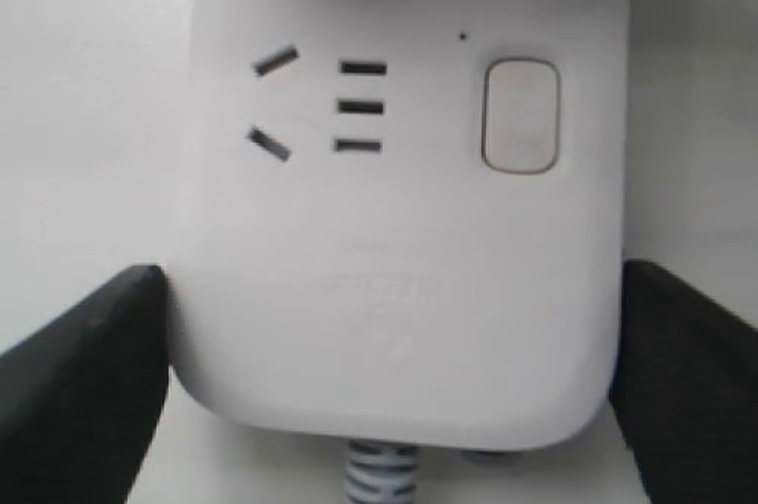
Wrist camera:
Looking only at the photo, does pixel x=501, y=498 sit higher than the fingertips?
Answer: no
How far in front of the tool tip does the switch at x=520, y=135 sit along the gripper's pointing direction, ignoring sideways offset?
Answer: 0.5 cm
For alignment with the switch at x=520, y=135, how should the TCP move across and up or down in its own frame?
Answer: 1.9 cm to the right, 3.4 cm up
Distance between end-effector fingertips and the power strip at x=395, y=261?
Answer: 1.7 cm
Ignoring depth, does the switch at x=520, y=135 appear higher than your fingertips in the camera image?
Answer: yes
